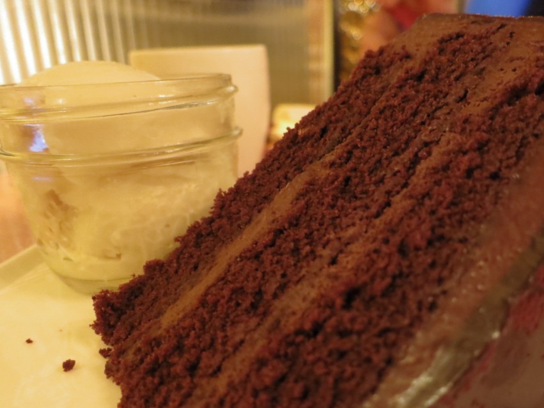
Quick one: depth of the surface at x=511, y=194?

17.0 centimeters

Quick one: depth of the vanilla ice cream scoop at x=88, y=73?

22.7 centimeters

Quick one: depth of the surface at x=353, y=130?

21.5 centimeters

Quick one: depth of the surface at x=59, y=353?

21.1 centimeters

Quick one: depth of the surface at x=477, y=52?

20.4 centimeters

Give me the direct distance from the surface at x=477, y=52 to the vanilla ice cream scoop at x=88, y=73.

12.1 centimeters

